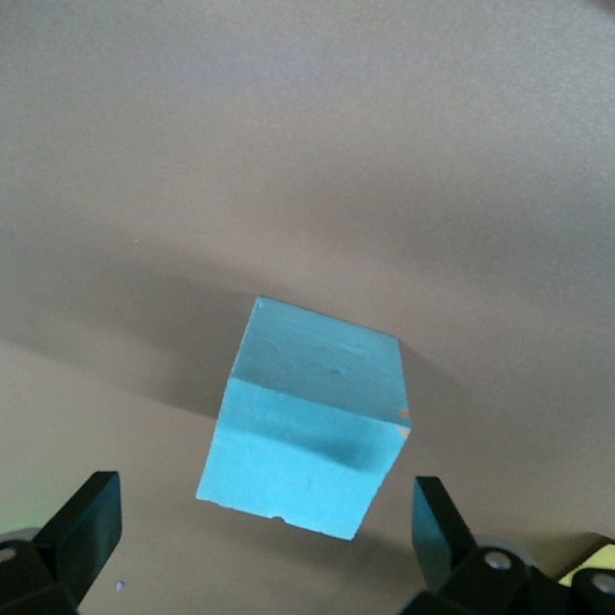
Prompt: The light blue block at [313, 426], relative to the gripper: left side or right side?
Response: Right.

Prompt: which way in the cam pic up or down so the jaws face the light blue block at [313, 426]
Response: Up.

